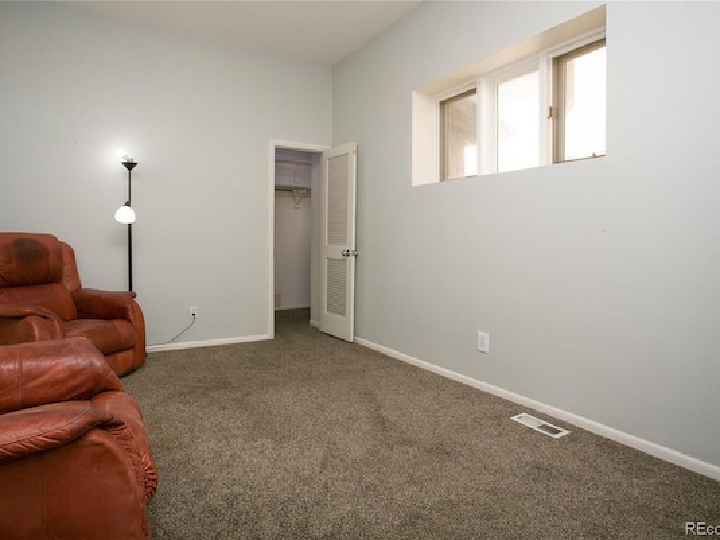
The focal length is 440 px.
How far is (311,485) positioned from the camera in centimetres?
175

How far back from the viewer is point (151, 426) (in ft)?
7.45

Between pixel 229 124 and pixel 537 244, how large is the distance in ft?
10.1

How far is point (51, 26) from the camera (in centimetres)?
342

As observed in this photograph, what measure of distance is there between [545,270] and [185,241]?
3074 millimetres

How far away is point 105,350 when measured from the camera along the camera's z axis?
2.90 meters

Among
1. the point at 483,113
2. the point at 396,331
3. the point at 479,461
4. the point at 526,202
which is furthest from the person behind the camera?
the point at 396,331

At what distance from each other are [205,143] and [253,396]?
2.52m

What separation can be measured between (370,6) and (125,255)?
9.53ft

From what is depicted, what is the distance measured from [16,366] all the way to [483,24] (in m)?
3.12

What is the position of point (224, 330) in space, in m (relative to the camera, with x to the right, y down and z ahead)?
(-1.34, 0.59, 4.24)

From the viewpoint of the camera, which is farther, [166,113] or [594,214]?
[166,113]

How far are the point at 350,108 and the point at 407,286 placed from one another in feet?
6.52

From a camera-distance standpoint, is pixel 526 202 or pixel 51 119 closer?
pixel 526 202

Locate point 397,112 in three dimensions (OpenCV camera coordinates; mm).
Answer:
(316, -1344, 3753)

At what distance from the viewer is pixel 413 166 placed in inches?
141

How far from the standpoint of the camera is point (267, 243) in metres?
4.44

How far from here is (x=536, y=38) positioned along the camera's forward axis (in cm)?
263

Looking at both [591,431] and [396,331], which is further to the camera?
[396,331]

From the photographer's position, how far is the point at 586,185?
236 centimetres

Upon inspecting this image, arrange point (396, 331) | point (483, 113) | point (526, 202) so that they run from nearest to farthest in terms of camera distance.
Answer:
point (526, 202) < point (483, 113) < point (396, 331)

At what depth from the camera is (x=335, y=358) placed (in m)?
3.73

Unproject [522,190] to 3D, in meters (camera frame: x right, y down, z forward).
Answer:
(0.98, -0.48, 2.70)
